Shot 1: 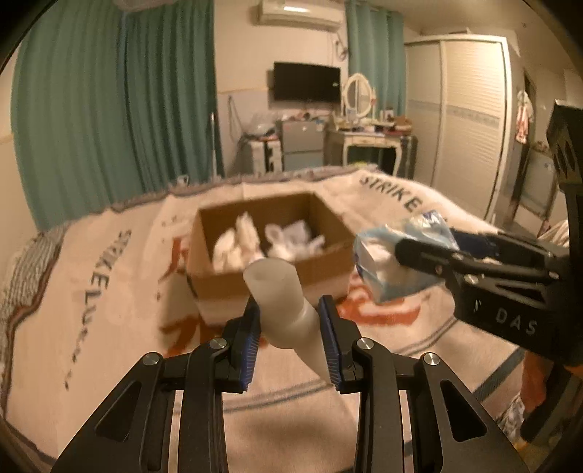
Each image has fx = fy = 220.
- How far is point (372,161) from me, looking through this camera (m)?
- about 2.34 meters
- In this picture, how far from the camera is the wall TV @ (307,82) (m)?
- about 1.80 meters
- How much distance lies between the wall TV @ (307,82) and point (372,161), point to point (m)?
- about 1.16 meters
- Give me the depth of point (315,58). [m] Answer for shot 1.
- about 1.70 meters
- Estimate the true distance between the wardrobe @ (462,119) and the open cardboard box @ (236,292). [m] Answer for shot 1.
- about 2.53 meters
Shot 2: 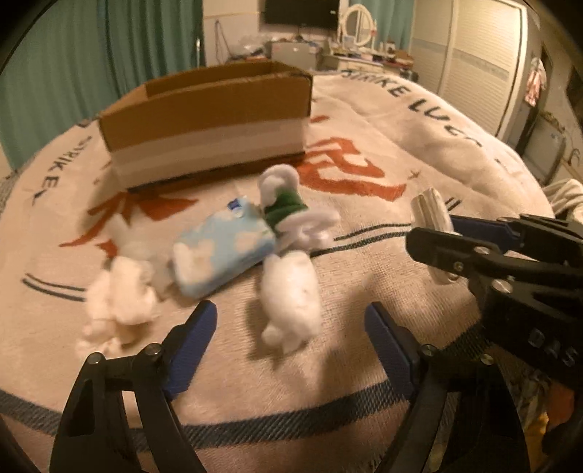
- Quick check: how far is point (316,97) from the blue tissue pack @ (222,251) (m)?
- about 0.41 meters
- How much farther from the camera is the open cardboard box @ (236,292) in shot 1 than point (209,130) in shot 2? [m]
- 0.07 meters
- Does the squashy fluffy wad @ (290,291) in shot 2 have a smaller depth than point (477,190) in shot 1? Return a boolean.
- true
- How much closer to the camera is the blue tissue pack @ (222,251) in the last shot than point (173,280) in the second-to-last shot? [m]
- 0.22 meters
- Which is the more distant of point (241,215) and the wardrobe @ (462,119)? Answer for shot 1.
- the wardrobe @ (462,119)
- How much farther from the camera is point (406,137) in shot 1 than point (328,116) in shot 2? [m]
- 1.67 meters
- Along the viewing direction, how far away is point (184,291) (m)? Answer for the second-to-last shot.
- about 0.35 meters
